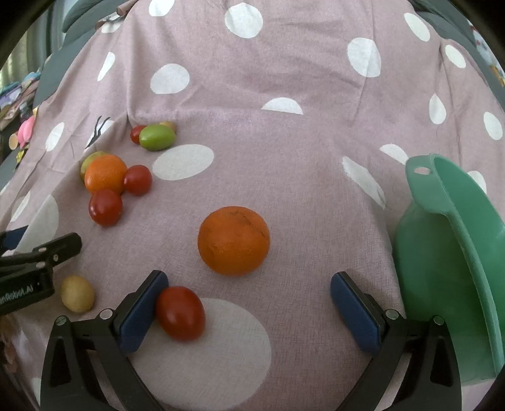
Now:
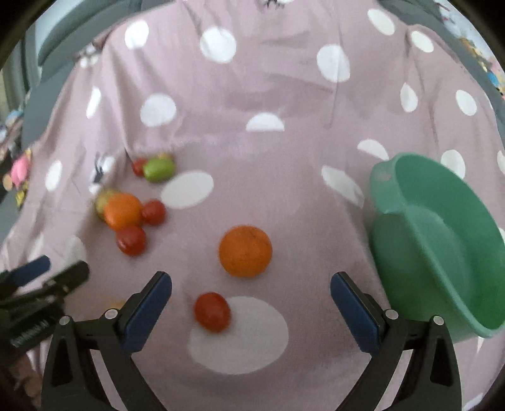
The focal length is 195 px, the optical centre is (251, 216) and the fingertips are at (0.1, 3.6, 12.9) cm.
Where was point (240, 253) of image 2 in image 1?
[225, 239]
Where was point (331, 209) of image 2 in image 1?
[350, 205]
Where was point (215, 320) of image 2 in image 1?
[181, 325]
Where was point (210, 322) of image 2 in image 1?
[174, 326]
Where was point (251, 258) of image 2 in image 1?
[239, 249]
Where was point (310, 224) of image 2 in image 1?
[321, 219]
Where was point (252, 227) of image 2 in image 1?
[248, 210]
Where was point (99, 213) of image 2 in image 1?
[82, 174]
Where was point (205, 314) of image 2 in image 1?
[169, 314]
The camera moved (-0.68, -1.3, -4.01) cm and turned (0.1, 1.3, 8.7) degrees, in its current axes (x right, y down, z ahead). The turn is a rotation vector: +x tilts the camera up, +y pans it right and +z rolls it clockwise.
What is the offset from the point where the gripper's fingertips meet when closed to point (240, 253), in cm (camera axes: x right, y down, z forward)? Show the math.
Same point in image 1: (225, 239)
Lens distortion: small
Corrected for the turn = (225, 239) rotated by (-0.1, -1.3, -8.7) degrees = (224, 243)
Shift in x = 224 - 240 = -16 px
Pixels from centre = 224 - 251 = -27 px
Depth = (focal length * move right - pixels from centre * move ahead) / shift = (195 * (-0.68) - (-27) * (-4.01)) / (-16) = (-132.6 - 108.27) / (-16) = -240.87 / (-16) = 15.1 cm
Right of the camera = (x - centre x) * depth / focal length = (240 - 251) * 15.1 / 195 = -0.9 cm
Down from the camera = (y - centre y) * depth / focal length = (253 - 216) * 15.1 / 195 = 2.9 cm
Offset = (right, down, depth) - fingertips = (-0.9, 2.9, 15.1) - (0.1, 3.6, 12.9) = (-1.0, -0.7, 2.2) cm
Would closing now pinch that exact spot? no
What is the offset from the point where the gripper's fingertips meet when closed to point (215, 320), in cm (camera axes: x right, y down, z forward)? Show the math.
Same point in image 1: (181, 325)
Lens distortion: too large to triangulate
Depth ~ 12.5 cm
Right of the camera ~ -2.6 cm
Down from the camera ~ 7.5 cm
Offset = (right, down, depth) - fingertips = (-2.6, 7.5, 12.5) - (0.1, 3.6, 12.9) = (-2.7, 3.9, -0.4) cm
Would closing now pinch that exact spot? no
